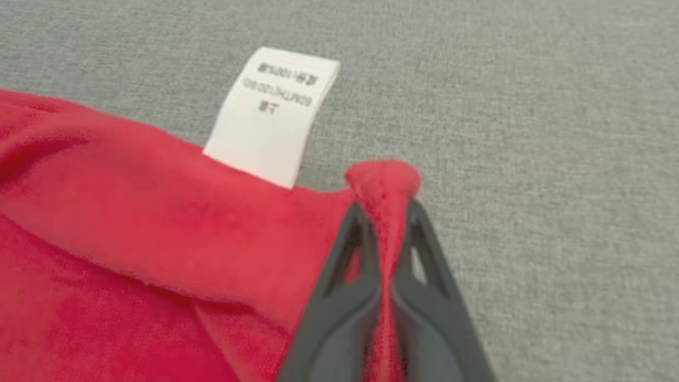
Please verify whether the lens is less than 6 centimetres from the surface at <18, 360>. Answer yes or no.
No.
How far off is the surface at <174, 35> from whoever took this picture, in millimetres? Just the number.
232
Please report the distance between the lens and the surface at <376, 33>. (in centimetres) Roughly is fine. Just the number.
23
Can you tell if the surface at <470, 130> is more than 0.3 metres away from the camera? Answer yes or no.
No.
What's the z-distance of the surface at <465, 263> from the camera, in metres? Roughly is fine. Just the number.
0.15
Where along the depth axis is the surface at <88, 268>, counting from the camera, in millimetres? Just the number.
148
